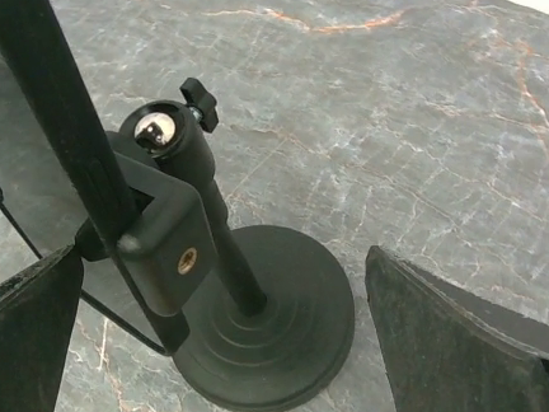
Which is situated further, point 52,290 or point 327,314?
point 327,314

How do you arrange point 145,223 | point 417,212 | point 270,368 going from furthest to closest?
point 417,212
point 270,368
point 145,223

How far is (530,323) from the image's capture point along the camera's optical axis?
0.308 feet

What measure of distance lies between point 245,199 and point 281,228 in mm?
45

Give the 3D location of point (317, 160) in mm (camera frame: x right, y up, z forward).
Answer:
(30, 32, 355)

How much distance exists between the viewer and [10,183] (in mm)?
154

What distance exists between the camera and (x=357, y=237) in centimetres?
32.0

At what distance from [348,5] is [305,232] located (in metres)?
0.225

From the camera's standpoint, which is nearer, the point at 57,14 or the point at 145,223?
the point at 145,223

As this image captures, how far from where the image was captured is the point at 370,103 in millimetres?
374

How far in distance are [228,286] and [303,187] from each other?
0.365ft

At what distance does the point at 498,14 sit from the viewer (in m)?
0.400

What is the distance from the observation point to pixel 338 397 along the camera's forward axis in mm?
273

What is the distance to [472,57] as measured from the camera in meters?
0.381

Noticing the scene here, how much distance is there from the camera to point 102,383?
0.967ft

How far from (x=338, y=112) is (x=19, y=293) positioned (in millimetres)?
303

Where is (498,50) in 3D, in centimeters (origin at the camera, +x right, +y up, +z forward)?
(16.7, 11.6, 38.0)

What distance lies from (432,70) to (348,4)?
107mm

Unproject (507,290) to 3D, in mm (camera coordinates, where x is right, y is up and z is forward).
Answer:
(129, -47, 289)

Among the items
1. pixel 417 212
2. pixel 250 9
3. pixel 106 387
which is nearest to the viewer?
pixel 106 387

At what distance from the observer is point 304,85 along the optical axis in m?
0.394

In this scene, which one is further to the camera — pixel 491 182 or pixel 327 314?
pixel 491 182

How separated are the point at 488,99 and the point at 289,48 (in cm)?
16.1
